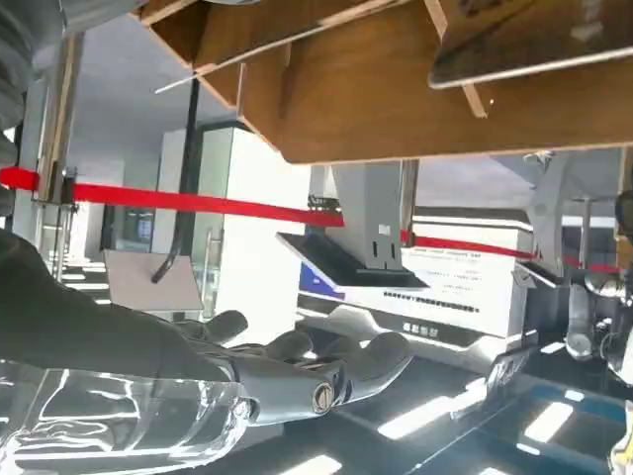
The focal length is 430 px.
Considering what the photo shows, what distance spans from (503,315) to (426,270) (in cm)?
139.6

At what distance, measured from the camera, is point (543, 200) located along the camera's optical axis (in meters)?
3.07

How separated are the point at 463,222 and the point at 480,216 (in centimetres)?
26.5

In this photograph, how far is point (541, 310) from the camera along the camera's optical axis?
7.16m

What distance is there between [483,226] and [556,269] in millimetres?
3683

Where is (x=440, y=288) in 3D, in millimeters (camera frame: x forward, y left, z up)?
(7314, -2095, -864)

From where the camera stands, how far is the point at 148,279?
1.32 m

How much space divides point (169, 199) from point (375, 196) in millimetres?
600

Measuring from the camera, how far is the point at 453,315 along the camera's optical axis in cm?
717.7

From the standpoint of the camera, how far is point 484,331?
6.92 meters

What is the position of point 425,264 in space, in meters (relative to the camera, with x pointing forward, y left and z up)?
(7.468, -1.882, -0.472)

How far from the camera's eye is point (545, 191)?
3.07 metres

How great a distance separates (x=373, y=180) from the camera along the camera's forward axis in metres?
1.30

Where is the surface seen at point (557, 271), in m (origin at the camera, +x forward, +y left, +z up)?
(3.023, -1.675, -0.238)

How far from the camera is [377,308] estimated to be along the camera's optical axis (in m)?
7.91

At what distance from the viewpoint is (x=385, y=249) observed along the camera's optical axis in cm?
132.6
